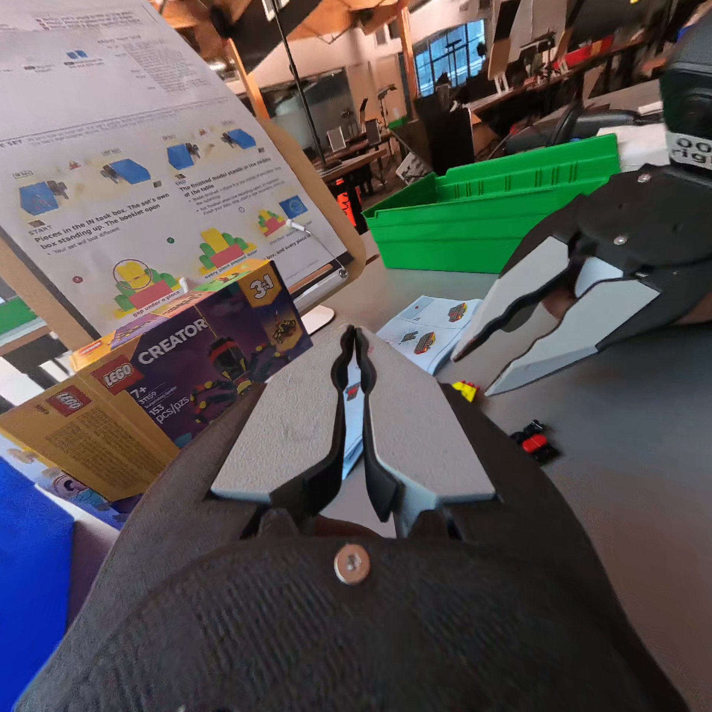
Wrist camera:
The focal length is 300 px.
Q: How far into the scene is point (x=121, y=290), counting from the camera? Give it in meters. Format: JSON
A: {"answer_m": 0.279}
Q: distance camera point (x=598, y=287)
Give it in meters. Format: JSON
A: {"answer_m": 0.173}
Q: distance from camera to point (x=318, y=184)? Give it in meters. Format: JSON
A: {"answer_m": 0.405}
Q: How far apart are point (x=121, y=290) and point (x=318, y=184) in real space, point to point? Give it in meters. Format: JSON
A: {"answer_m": 0.272}
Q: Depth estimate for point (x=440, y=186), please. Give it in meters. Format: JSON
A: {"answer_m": 0.577}
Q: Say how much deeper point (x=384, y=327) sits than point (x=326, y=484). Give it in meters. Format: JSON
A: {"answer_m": 0.305}
